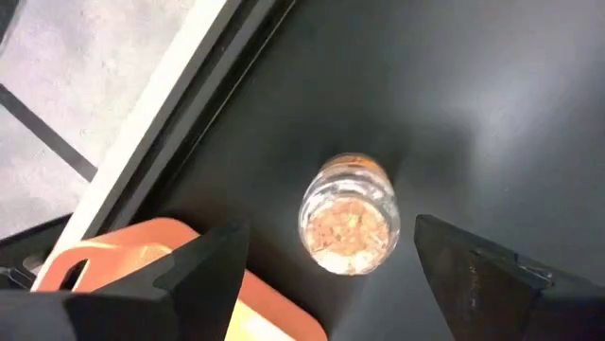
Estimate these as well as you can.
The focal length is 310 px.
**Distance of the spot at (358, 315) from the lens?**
18.3cm

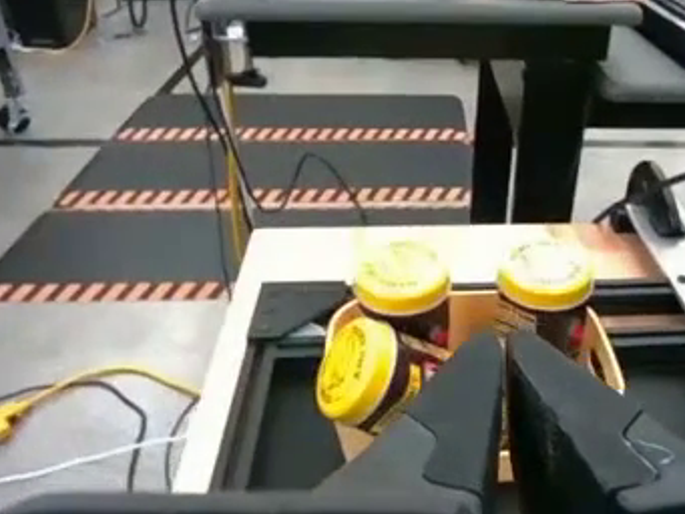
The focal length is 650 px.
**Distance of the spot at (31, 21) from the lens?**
382.2cm

